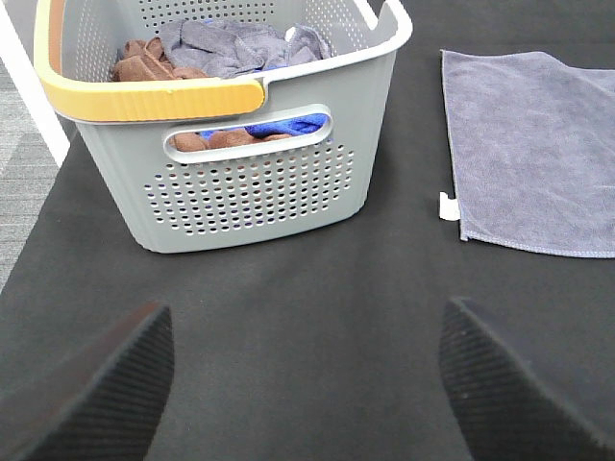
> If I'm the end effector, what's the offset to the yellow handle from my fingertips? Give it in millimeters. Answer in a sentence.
The end effector reaches the yellow handle with its fingertips after moving 76 mm left, 31 mm up and 201 mm forward.
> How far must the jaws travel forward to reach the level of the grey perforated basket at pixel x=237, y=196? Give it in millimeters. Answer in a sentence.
Measured along the approach axis, the fingertips are short of the grey perforated basket by 265 mm.
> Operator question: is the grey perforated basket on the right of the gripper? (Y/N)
N.
